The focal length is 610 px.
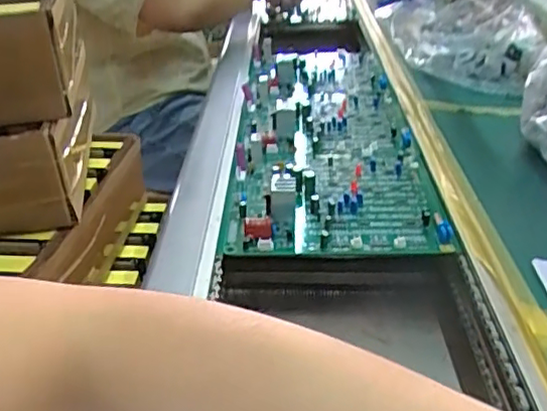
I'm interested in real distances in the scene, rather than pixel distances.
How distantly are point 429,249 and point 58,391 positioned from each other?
1.142 feet

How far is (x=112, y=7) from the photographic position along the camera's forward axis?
3.166 feet

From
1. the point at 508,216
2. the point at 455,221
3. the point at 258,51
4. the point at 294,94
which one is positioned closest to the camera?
the point at 455,221

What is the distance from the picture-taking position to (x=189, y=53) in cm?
122.9

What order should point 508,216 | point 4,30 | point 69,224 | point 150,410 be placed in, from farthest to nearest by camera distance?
1. point 508,216
2. point 69,224
3. point 4,30
4. point 150,410

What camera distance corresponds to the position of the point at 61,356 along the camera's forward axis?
0.19m

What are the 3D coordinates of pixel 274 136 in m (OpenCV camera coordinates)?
(0.001, -0.072, 0.639)

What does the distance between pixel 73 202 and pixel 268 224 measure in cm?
15.5

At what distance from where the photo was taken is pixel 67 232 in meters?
0.42

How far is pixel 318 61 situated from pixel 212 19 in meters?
0.21

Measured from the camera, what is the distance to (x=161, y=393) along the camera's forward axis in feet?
0.63

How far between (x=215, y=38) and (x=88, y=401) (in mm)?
1661

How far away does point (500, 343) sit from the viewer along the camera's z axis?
0.39 metres

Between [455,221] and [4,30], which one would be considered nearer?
[4,30]

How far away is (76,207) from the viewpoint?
40.6cm

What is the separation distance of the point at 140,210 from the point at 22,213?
18.9cm

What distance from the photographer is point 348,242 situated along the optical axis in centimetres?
49.6

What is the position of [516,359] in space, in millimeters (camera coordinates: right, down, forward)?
(147, 93, 372)

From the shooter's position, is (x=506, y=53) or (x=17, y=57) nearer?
(x=17, y=57)

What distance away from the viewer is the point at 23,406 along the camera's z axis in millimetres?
186

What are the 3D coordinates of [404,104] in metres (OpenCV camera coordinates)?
(0.157, -0.122, 0.739)

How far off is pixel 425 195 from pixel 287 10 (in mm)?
783

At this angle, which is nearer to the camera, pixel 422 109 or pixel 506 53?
pixel 422 109
